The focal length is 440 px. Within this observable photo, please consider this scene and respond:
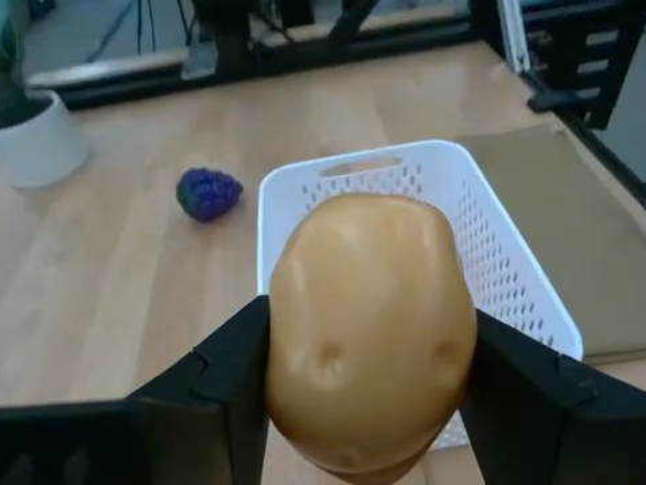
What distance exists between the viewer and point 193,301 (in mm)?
357

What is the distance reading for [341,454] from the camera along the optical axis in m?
0.08

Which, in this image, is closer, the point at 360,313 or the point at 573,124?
the point at 360,313

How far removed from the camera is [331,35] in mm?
626

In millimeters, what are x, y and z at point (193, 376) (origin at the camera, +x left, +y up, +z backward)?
(20, -21, -67)

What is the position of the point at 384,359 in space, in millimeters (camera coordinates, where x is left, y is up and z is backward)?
(-10, -20, -74)

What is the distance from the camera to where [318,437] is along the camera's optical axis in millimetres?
75

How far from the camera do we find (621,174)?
1.254 ft

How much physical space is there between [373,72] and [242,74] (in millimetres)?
188

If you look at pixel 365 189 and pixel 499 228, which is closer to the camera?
pixel 499 228

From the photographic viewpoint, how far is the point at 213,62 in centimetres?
65.0

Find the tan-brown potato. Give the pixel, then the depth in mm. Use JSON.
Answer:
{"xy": [365, 332], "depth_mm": 74}

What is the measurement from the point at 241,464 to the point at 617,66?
2.704ft

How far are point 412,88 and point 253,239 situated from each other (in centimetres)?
30.5

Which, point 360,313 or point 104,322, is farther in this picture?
point 104,322

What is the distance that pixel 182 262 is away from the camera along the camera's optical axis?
39.1cm

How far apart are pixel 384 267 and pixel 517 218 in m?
0.31

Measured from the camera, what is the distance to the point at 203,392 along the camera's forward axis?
6.2 cm
